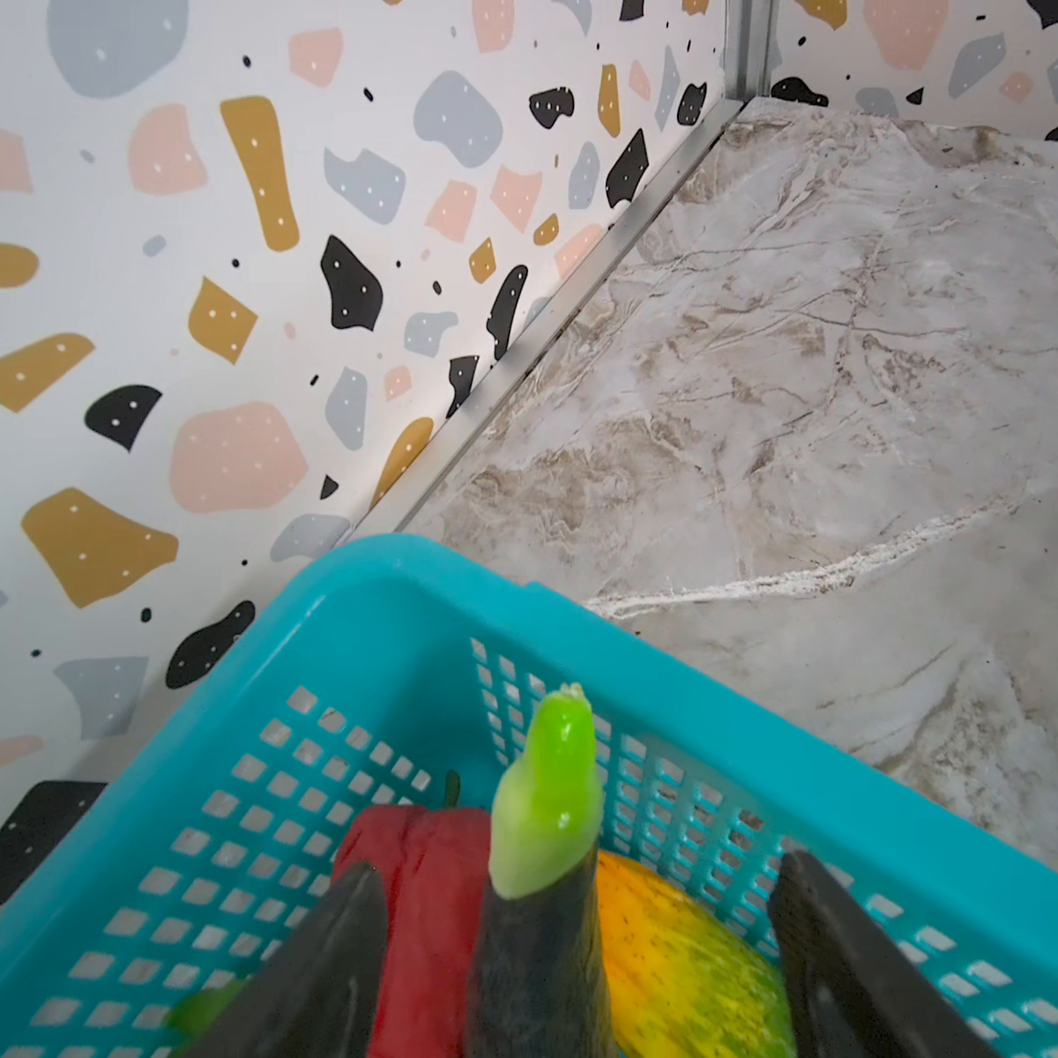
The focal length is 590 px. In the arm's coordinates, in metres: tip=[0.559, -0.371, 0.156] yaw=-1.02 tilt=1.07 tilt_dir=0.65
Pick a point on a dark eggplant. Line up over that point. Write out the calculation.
Dark eggplant: pixel (538, 962)
Spot straight below the gripper: (605, 923)
Error right in the image ~ -0.014 m
Error up in the image ~ -0.007 m
Image right, in the arm's axes = (cos(yaw), sin(yaw)) = (cos(-1.02), sin(-1.02)) = (0.523, -0.852)
Image up, in the arm's axes = (-sin(yaw), cos(yaw)) = (0.852, 0.523)
Move = error right * image right + error up * image up = -0.014 * (0.523, -0.852) + (-0.007) * (0.852, 0.523) = (-0.013, 0.008) m
Goal = tip + move = (0.559, -0.371) + (-0.013, 0.008) = (0.546, -0.363) m
Length of the move = sqrt((-0.013)**2 + 0.008**2) = 0.015 m
Already lined up (within 0.02 m)? 0.015 < 0.02, so yes
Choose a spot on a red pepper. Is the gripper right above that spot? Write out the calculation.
Red pepper: pixel (423, 880)
Spot straight below the gripper: (605, 923)
Error right in the image ~ -0.056 m
Error up in the image ~ 0.013 m
Image right, in the arm's axes = (cos(yaw), sin(yaw)) = (cos(-1.02), sin(-1.02)) = (0.523, -0.852)
Image up, in the arm's axes = (-sin(yaw), cos(yaw)) = (0.852, 0.523)
Move = error right * image right + error up * image up = -0.056 * (0.523, -0.852) + 0.013 * (0.852, 0.523) = (-0.018, 0.055) m
Goal = tip + move = (0.559, -0.371) + (-0.018, 0.055) = (0.541, -0.316) m
Length of the move = sqrt((-0.018)**2 + 0.055**2) = 0.058 m
Lined up (within 0.02 m)? 0.058 >= 0.02, so no
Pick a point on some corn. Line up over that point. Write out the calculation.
Corn: pixel (686, 971)
Spot straight below the gripper: (605, 923)
Error right in the image ~ 0.016 m
Error up in the image ~ -0.007 m
Image right, in the arm's axes = (cos(yaw), sin(yaw)) = (cos(-1.02), sin(-1.02)) = (0.523, -0.852)
Image up, in the arm's axes = (-sin(yaw), cos(yaw)) = (0.852, 0.523)
Move = error right * image right + error up * image up = 0.016 * (0.523, -0.852) + (-0.007) * (0.852, 0.523) = (0.002, -0.017) m
Goal = tip + move = (0.559, -0.371) + (0.002, -0.017) = (0.561, -0.388) m
Length of the move = sqrt(0.002**2 + (-0.017)**2) = 0.017 m
Already lined up (within 0.02 m)? 0.017 < 0.02, so yes
